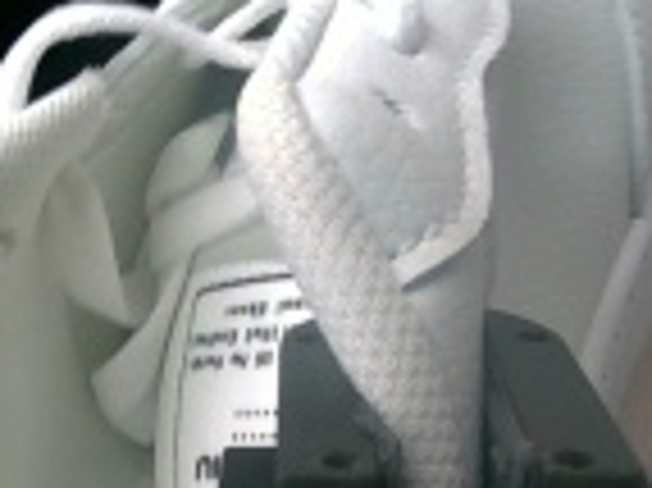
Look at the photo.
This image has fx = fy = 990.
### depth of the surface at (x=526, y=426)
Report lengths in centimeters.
approximately 7.8 cm

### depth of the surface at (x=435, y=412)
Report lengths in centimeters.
approximately 8.6 cm

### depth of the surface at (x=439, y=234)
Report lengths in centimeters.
approximately 9.6 cm

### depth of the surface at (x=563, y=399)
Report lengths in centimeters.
approximately 8.4 cm

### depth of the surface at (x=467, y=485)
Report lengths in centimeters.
approximately 8.5 cm

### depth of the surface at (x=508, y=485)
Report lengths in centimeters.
approximately 7.7 cm

